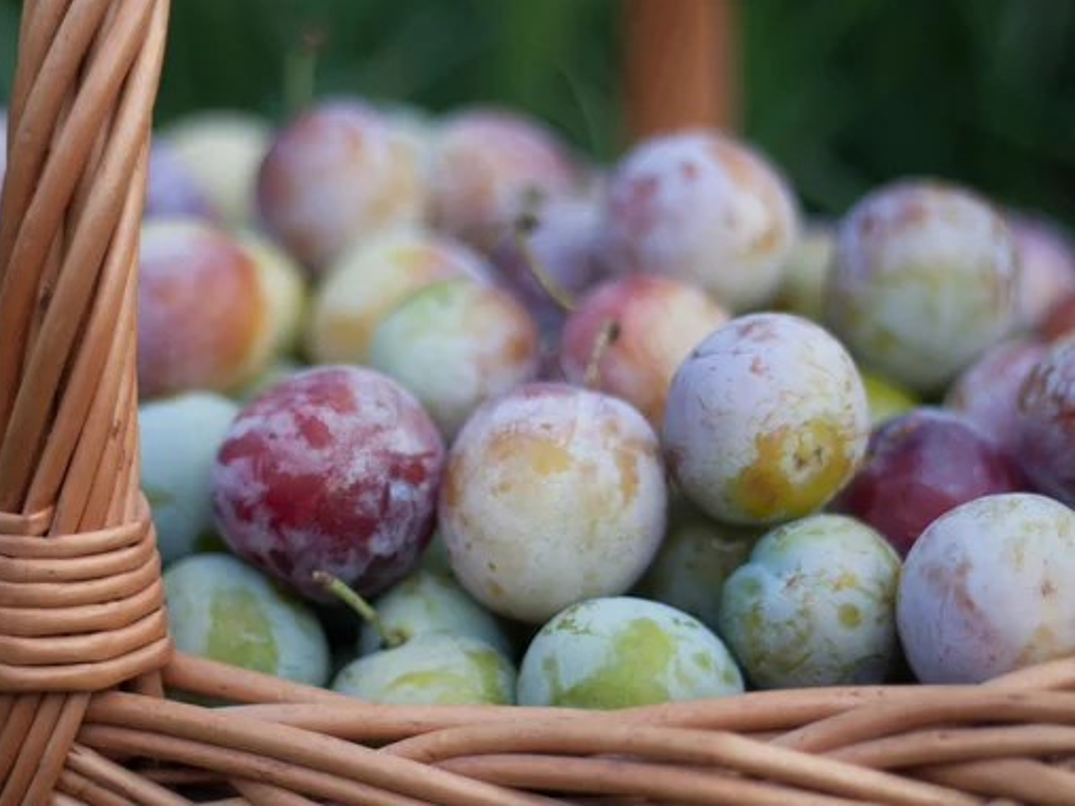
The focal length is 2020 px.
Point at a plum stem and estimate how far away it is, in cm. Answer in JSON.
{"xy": [526, 249], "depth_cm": 38.0}
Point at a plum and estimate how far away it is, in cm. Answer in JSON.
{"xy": [552, 499], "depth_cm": 30.3}
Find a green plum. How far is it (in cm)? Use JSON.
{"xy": [624, 658], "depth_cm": 28.7}
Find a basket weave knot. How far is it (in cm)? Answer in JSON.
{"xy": [58, 605], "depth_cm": 26.8}
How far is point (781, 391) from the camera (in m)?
0.301
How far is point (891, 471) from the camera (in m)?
0.322
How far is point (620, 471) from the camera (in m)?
0.305
